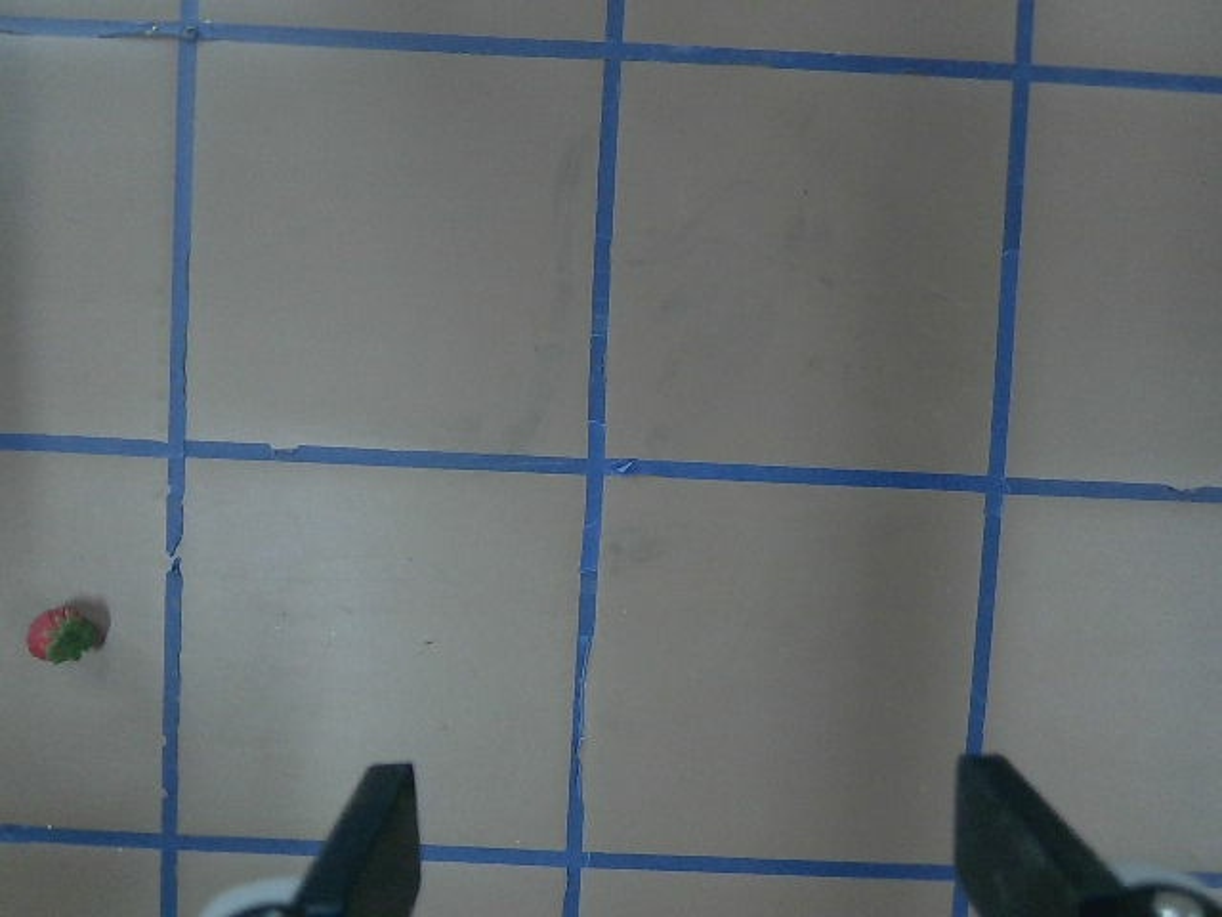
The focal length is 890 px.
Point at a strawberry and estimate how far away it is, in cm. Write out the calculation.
Location: (62, 635)
Edges: (39, 615), (80, 656)
Span in pixels = √((80 − 39)² + (656 − 615)²) = 58 px
Physical span ≈ 3.2 cm
Distance = focal length × physical span / span in pixels = 890 × 3.2 / 58 = 49.1 cm
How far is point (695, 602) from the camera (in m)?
0.53
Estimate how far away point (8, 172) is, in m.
0.51
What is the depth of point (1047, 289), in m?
0.52
